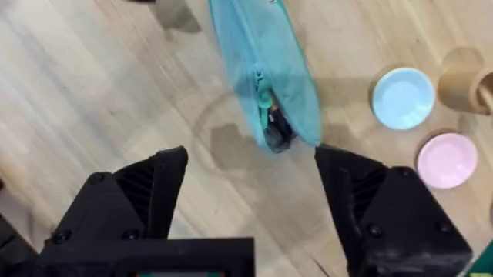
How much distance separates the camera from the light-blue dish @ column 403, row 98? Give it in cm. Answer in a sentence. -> The light-blue dish @ column 403, row 98 lies at roughly 36.9 centimeters from the camera.
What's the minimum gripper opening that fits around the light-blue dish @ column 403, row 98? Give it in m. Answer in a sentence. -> A grasp on the light-blue dish @ column 403, row 98 requires a jaw opening of about 0.082 meters.
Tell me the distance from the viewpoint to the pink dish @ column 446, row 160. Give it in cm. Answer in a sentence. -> The pink dish @ column 446, row 160 appears at a camera distance of 38.7 centimeters.
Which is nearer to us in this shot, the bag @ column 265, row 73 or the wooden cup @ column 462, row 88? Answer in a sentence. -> In this photo, of the bag @ column 265, row 73 and the wooden cup @ column 462, row 88, the one closer to the camera is the bag.
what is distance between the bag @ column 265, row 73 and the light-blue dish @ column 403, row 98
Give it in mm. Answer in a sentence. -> The distance of the bag @ column 265, row 73 from the light-blue dish @ column 403, row 98 is about 204 millimeters.
